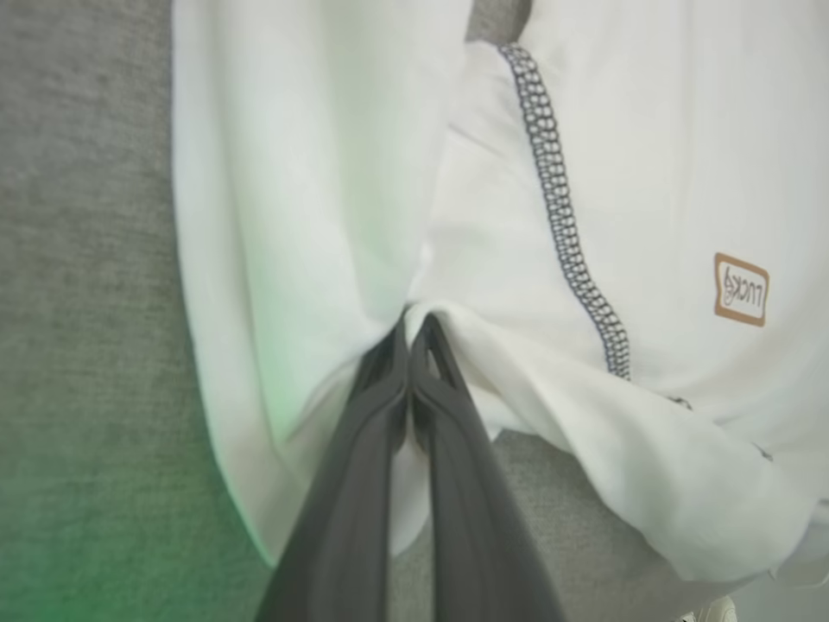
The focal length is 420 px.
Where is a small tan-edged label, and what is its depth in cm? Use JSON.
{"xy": [741, 277], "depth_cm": 16.7}
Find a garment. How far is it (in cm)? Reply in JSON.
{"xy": [675, 277], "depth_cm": 14.7}
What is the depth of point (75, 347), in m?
0.070
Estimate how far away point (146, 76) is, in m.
0.077
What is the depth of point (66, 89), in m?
0.068
